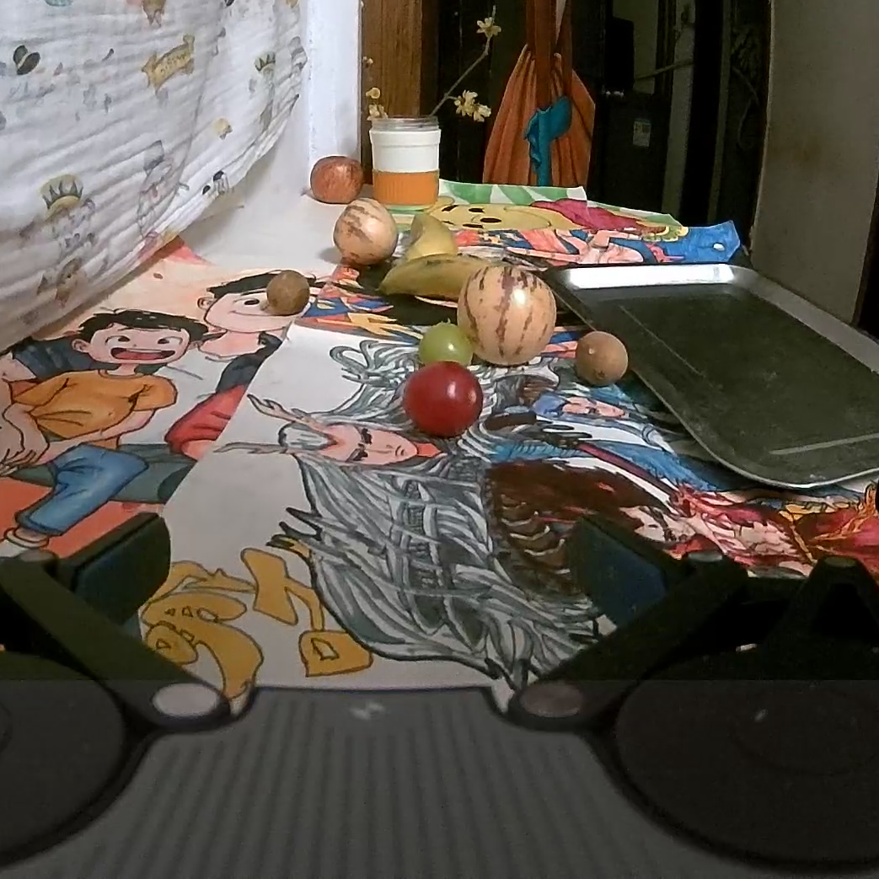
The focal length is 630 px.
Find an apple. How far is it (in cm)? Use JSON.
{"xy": [336, 179], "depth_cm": 73.5}
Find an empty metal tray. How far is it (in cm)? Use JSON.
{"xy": [785, 391], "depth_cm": 29.7}
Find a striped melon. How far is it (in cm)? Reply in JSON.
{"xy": [505, 313], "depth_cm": 30.5}
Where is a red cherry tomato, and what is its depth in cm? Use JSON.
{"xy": [442, 398], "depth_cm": 24.8}
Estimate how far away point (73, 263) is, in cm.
31.1
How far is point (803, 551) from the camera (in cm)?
18.2
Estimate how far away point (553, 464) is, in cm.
22.8
